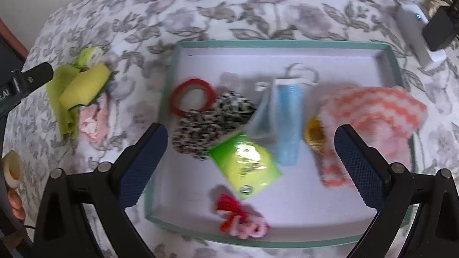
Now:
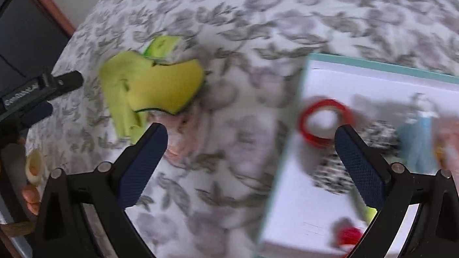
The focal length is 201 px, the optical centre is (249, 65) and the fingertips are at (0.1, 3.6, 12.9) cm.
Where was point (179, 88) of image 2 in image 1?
[91, 86]
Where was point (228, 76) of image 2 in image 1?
[129, 72]
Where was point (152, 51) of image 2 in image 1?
[78, 62]
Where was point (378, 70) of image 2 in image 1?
[242, 47]
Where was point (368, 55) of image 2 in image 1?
[242, 35]
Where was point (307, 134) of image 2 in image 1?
[178, 111]
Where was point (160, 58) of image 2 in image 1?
[84, 66]
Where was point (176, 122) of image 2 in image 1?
[91, 113]
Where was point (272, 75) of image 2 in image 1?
[159, 66]
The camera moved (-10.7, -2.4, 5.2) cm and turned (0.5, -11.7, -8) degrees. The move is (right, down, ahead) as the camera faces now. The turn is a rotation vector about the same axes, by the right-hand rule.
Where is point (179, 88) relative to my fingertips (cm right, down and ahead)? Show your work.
In image 1: (91, 86)
Lens distortion: too large to triangulate
Depth by eye ≈ 22.5 cm
Right of the camera ≈ -8.2 cm
Down from the camera ≈ 2.7 cm
From the fingertips = (right, down, depth) − fingertips = (-8.2, 2.7, 22.5) − (0.1, 3.6, 12.9) = (-8.3, -0.9, 9.6) cm
If I closed now, would that point be between the fingertips? no
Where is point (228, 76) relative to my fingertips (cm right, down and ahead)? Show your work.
In image 1: (129, 72)
Lens distortion: too large to triangulate
Depth by eye ≈ 27.0 cm
Right of the camera = (x − centre x) × depth / focal length = (228 − 249) × 27.0 / 201 = -2.8 cm
Down from the camera = (y − centre y) × depth / focal length = (76 − 65) × 27.0 / 201 = 1.5 cm
From the fingertips = (right, down, depth) − fingertips = (-2.8, 1.5, 27.0) − (0.1, 3.6, 12.9) = (-2.9, -2.1, 14.1) cm
If I closed now, would that point be between the fingertips? no
